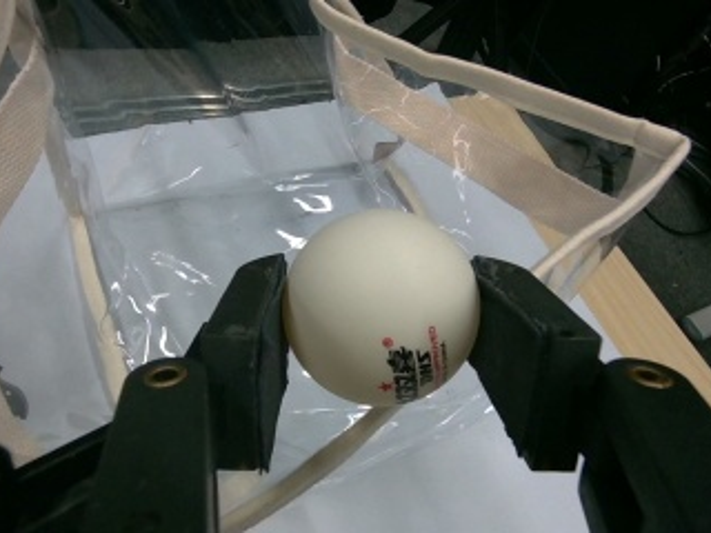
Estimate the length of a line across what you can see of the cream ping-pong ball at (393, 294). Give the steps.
Real span: about 3.6 cm
Endpoints: (312, 376), (450, 238)
Span in pixels = sqrt((450 - 312)^2 + (376 - 238)^2) = 195 px
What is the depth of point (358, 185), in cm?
39.2
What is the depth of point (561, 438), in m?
0.07
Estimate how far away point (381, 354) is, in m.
0.08
